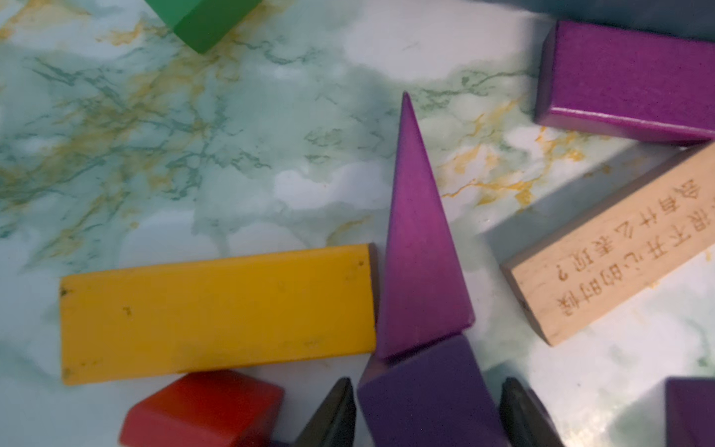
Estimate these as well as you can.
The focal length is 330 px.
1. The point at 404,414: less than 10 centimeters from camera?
Yes
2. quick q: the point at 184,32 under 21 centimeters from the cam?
Yes
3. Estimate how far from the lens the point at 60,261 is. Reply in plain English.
From the lens, the point at 60,261 is about 13.3 centimeters away.
